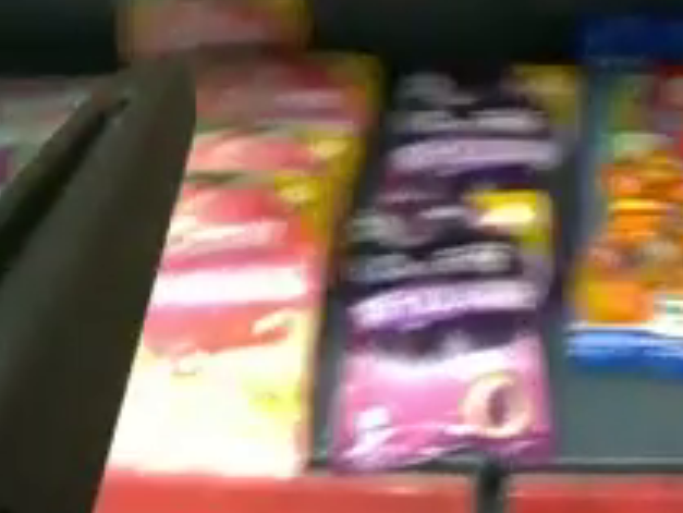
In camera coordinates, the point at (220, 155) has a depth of 63.2 cm.
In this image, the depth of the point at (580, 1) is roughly 63.4 cm.
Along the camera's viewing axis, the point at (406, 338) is 57.0 cm out.
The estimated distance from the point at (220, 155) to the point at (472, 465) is 22.8 cm.
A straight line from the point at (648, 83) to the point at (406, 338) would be 20.5 cm long.
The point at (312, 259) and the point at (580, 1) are 22.8 cm apart.
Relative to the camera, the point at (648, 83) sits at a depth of 60.4 cm.
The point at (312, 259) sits 58.4 cm from the camera.
